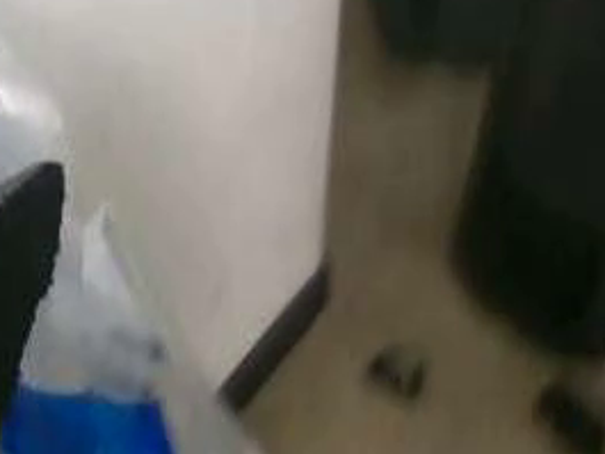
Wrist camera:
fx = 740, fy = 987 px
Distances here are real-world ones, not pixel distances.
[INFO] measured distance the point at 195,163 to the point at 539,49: 0.369 meters
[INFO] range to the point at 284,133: 0.696 meters
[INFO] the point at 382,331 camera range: 0.909 meters
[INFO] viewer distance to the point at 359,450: 0.812 meters
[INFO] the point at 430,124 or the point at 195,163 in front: The point at 195,163
